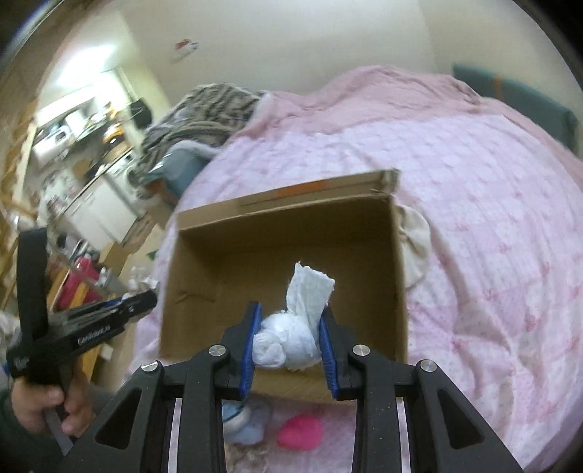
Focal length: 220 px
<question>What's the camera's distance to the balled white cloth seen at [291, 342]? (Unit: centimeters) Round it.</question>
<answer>Roughly 10cm.</answer>
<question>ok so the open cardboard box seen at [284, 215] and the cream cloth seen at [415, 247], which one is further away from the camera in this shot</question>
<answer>The cream cloth, I'd say.</answer>
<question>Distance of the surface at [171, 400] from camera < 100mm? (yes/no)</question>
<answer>Yes.</answer>
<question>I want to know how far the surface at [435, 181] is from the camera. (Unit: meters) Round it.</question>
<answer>The surface at [435, 181] sits about 0.38m away.</answer>
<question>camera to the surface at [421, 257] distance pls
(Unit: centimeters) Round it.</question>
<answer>28cm.</answer>
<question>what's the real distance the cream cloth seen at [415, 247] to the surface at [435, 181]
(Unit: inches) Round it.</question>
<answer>Around 8in, point to point.</answer>
